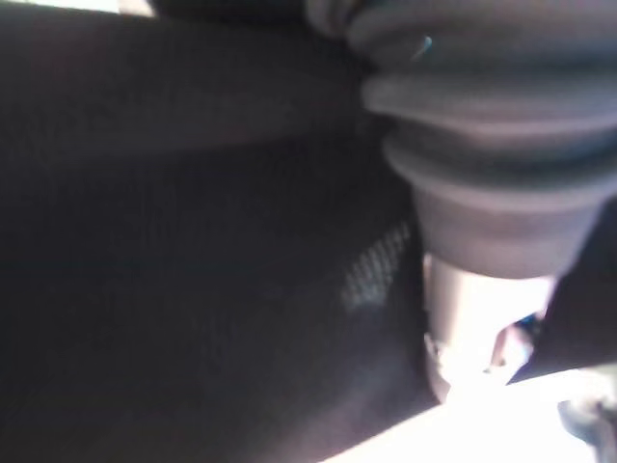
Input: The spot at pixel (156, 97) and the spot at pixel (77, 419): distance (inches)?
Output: Roughly 3.4 in.
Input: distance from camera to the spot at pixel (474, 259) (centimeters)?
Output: Approximately 8.1 cm.
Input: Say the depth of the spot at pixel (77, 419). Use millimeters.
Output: Looks like 79 mm.
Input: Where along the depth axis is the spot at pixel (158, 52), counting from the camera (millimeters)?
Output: 83 mm or so.
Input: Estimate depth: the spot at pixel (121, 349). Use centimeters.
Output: Maybe 8.2 cm.
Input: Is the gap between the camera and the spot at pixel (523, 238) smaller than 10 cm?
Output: yes
